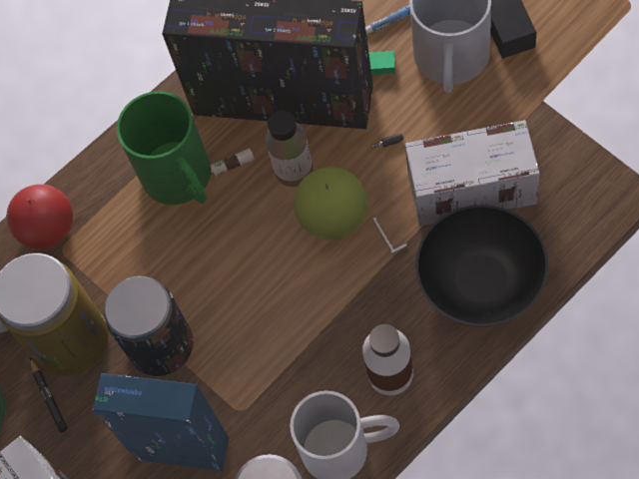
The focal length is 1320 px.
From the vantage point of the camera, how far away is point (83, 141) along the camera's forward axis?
260.9 centimetres

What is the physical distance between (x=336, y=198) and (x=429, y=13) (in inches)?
11.07

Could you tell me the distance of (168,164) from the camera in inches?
56.10

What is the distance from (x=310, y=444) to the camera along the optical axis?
1373 millimetres

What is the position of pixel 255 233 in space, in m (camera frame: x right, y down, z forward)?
(-0.072, -0.007, 1.485)

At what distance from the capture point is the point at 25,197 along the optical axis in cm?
145.9

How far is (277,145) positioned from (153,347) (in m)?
0.259

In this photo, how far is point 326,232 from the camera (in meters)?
1.425

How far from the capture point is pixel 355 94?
1455 mm

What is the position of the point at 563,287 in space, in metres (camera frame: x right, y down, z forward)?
(0.264, 0.052, 1.420)

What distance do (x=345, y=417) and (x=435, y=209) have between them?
9.81 inches

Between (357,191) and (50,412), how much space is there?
40.6cm

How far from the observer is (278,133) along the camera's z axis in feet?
4.626

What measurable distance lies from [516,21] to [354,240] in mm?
322

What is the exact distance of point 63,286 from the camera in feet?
4.321

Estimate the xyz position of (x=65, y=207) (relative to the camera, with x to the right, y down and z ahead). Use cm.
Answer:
(-28.2, -3.6, 146.9)

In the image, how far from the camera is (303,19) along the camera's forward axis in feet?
4.556
